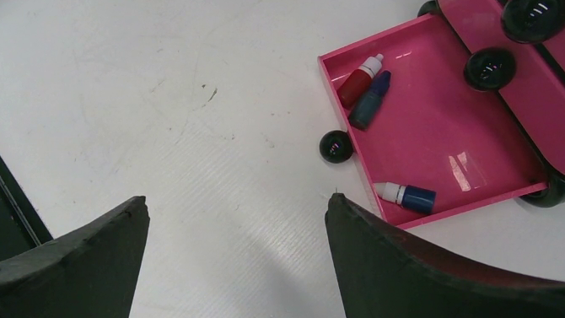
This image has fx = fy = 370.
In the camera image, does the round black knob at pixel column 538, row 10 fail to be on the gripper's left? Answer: Yes
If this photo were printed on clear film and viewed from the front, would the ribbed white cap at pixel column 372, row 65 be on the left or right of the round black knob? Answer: Left
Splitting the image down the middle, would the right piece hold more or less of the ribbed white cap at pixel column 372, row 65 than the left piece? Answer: More
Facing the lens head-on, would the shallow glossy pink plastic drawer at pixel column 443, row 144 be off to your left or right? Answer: Left
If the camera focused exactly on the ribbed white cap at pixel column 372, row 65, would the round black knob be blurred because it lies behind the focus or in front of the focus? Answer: In front of the focus
